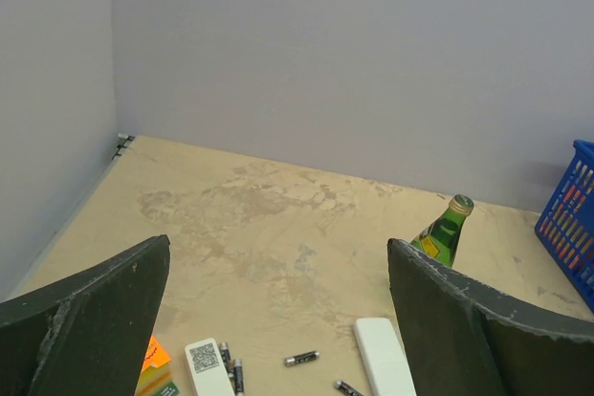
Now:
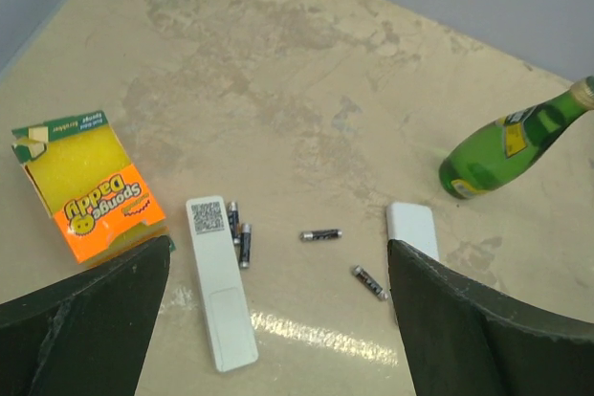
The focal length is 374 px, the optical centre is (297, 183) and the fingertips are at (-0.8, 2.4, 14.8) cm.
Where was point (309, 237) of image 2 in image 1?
[292, 362]
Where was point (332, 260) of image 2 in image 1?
[315, 379]
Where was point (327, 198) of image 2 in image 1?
[301, 326]
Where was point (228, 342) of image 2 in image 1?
out of view
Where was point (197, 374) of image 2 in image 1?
out of view
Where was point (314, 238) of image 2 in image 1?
[296, 362]
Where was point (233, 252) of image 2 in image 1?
[229, 384]
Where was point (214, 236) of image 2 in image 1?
[211, 372]
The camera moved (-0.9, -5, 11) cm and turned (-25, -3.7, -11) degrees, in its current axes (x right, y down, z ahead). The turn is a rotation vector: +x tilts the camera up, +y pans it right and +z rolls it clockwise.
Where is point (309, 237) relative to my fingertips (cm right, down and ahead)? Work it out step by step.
Same point in image 1: (292, 362)
Lens distortion: small
Without the rotation = (292, 362) rotated by (25, 3.7, 11) degrees = (300, 186)
Parallax in y = 186 - 237 = -51 px
Pixels from centre = 186 - 183 = 3 px
Depth = (focal length * move down - pixels from centre * move ahead) / parallax = (374 * (-5) - 3 * 11) / (-51) = (-1870 - 33) / (-51) = -1903 / (-51) = 37.3 cm
Right of the camera = (x - centre x) * depth / focal length = (309 - 297) * 37.3 / 374 = 1.2 cm
Down from the camera = (y - centre y) * depth / focal length = (237 - 183) * 37.3 / 374 = 5.4 cm
Offset = (right, down, depth) - fingertips = (1.2, 5.4, 37.3) - (-0.8, 2.4, 14.8) = (2.0, 3.0, 22.5) cm
Is that point where the fingertips would close? no
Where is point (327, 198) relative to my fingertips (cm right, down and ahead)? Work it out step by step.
Same point in image 1: (301, 326)
Lens distortion: small
Without the rotation = (301, 326) rotated by (25, 3.7, 11) degrees = (314, 158)
Parallax in y = 158 - 198 = -40 px
Pixels from centre = 158 - 183 = -25 px
Depth = (focal length * move down - pixels from centre * move ahead) / parallax = (374 * (-5) - (-25) * 11) / (-40) = (-1870 - (-275)) / (-40) = -1595 / (-40) = 39.9 cm
Right of the camera = (x - centre x) * depth / focal length = (327 - 297) * 39.9 / 374 = 3.2 cm
Down from the camera = (y - centre y) * depth / focal length = (198 - 183) * 39.9 / 374 = 1.6 cm
Offset = (right, down, depth) - fingertips = (3.2, 1.6, 39.9) - (-0.8, 2.4, 14.8) = (4.0, -0.8, 25.1) cm
Is that point where the fingertips would close? no
